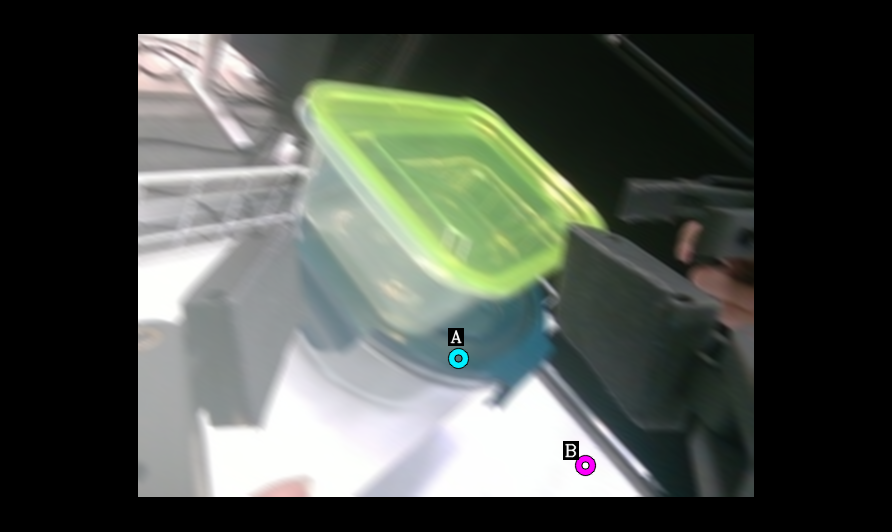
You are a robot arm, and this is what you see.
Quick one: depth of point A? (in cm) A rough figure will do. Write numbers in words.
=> Nineteen centimetres.
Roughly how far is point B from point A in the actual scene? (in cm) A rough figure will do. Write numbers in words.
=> Fifty-one centimetres.
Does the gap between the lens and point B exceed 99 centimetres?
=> No.
